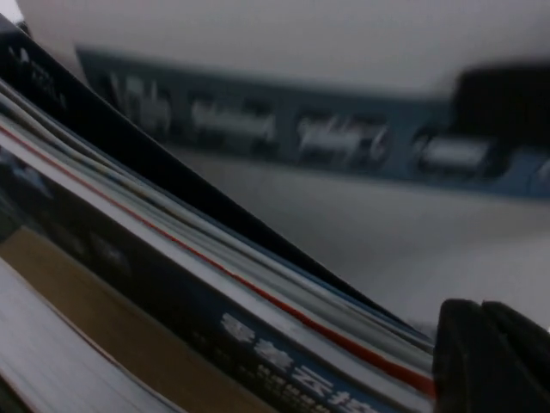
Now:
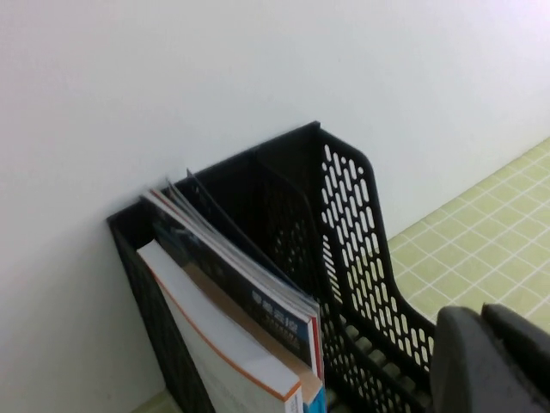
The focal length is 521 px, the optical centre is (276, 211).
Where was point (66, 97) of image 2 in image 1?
out of view
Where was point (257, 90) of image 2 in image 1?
out of view
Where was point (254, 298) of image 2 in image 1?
[228, 329]
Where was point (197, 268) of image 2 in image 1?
[44, 240]
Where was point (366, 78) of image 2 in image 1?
out of view
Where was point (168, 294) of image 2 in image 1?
out of view
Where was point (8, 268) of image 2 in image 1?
out of view
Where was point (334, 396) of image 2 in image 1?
hidden
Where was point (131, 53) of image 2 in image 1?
out of view
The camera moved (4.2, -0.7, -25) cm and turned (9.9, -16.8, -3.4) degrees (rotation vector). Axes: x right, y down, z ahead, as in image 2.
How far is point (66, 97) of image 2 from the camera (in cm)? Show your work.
In image 1: out of view, so can't triangulate
Estimated depth ≈ 39.5 cm
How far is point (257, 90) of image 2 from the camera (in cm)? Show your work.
In image 1: out of view, so can't triangulate
Estimated depth ≈ 50.1 cm
